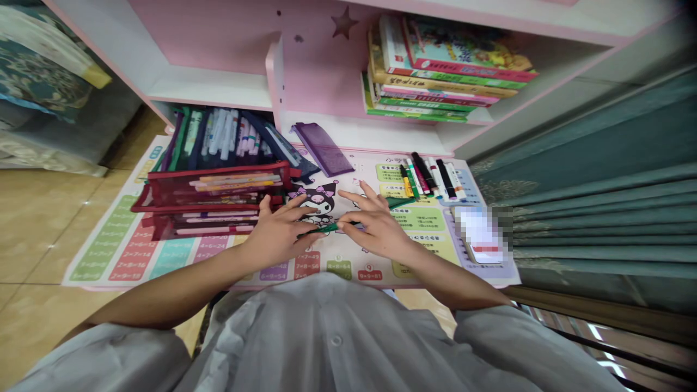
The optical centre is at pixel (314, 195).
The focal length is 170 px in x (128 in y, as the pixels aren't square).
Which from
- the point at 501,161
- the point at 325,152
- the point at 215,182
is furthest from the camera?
the point at 501,161

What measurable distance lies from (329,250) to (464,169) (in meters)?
0.474

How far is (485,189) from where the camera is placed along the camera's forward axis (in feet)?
3.121

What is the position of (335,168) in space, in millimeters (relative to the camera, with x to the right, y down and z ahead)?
(51, -88, 413)

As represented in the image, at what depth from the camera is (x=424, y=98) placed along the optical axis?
299 millimetres

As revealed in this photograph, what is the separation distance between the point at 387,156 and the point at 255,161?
0.339 meters

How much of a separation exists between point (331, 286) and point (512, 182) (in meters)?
1.161

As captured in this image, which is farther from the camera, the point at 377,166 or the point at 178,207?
the point at 377,166

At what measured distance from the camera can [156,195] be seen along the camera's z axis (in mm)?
268

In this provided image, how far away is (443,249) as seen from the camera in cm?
35.8

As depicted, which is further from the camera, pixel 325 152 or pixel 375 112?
pixel 325 152

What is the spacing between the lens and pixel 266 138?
0.366 meters

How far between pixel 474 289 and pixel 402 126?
0.545 meters

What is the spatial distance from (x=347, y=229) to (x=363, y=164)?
0.268 metres

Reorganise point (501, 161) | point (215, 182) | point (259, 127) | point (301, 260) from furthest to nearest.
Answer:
point (501, 161), point (259, 127), point (301, 260), point (215, 182)

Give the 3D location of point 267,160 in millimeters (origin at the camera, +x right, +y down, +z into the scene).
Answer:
(-109, -110, 390)

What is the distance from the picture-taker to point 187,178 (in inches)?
11.65

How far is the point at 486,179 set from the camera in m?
0.942

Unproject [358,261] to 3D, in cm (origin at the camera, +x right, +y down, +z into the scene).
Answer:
(8.4, 16.9, 32.5)

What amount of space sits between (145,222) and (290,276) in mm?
286

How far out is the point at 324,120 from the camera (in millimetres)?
492

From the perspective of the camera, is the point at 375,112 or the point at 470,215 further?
the point at 470,215

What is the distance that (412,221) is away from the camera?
0.380 metres
